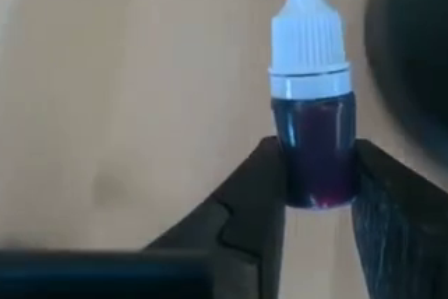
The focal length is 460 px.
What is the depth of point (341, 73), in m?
0.095
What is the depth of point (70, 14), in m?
0.187
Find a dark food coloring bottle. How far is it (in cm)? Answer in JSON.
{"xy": [313, 104], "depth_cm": 9.2}
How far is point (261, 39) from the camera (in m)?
0.195
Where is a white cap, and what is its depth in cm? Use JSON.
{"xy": [309, 70], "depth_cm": 9.1}
